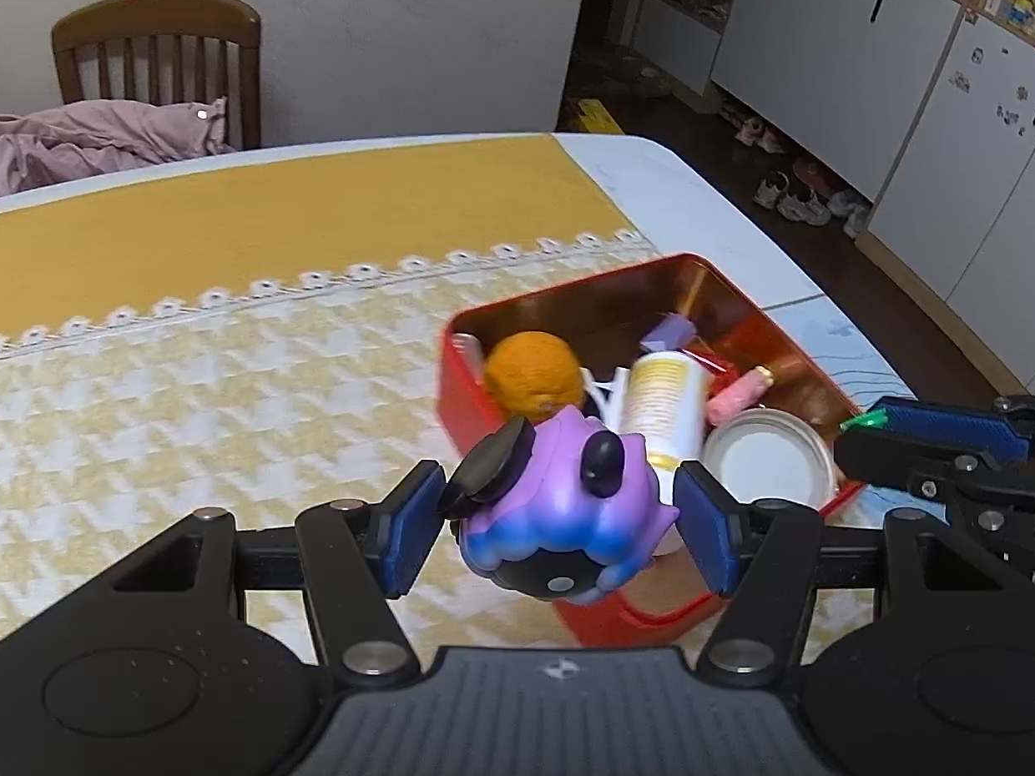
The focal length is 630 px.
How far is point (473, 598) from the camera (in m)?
0.27
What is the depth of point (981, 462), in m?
0.14
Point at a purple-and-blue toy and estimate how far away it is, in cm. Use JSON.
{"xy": [553, 511], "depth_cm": 12.4}
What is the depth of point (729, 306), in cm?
38.6
